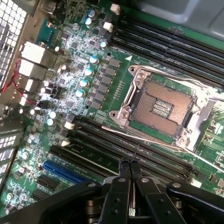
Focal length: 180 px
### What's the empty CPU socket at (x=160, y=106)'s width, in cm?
5.8 cm

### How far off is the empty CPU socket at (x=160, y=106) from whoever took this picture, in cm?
20.3 cm

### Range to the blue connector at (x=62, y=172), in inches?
8.4 in

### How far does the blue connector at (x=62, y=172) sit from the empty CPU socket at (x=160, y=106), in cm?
13.5 cm

